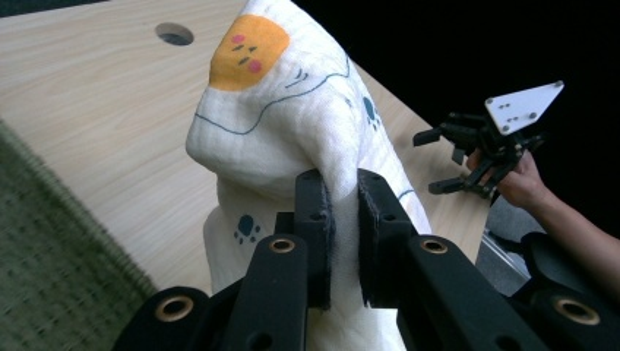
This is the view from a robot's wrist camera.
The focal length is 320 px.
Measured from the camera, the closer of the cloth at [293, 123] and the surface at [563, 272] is the cloth at [293, 123].
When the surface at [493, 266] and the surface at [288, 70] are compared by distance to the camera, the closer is the surface at [288, 70].
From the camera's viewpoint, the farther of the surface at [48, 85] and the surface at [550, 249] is the surface at [550, 249].
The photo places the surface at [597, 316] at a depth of 5.2 centimeters.
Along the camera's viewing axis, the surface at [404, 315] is 7.4 centimeters out.
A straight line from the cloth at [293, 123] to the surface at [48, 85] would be 34.4 centimeters long.
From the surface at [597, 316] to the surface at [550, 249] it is 54.9 centimeters.
